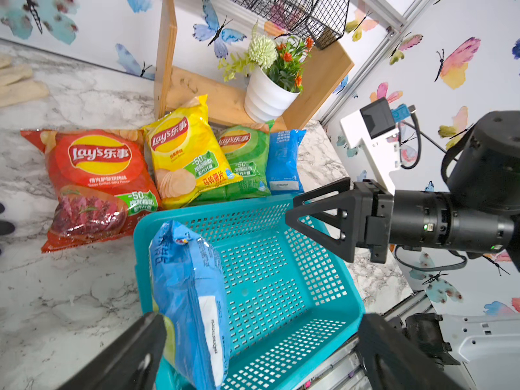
(1) I need to center on the yellow bag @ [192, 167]. Shift left or right? Reply in plain English.
Solution: That's left.
(2) How far does the TCP still need to travel forward to reach the level of the yellow bag? Reply in plain English.
Solution: 30.6 centimetres or so.
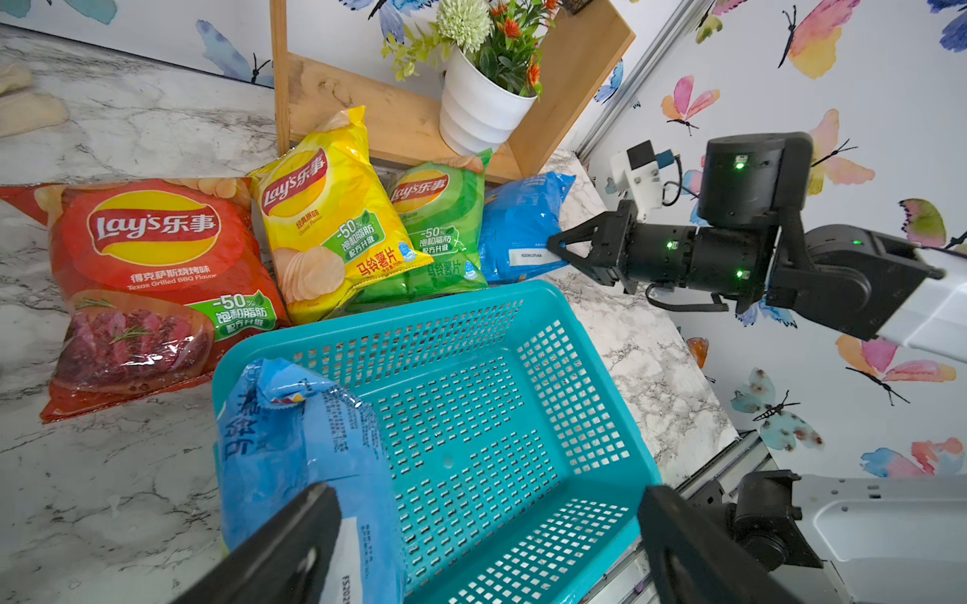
(3) I need to center on the green chip bag @ [438, 192]. Shift left or right? Reply in plain English.
Solution: That's left.
(4) How far does the TCP still need to travel forward to reach the level of the yellow bag @ [340, 244]? Reply in plain English.
Solution: 25.0 centimetres or so.
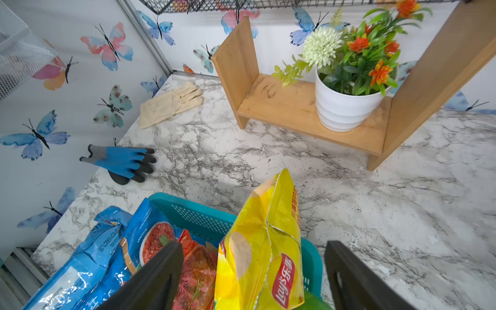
(5) I need to center on the white flower pot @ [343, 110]. Shift left or right? Reply in plain English.
Solution: That's right.
(6) How far does the TCP still need to travel forward to reach the level of the white flower pot? Reply in plain English.
Solution: 24.6 centimetres or so.
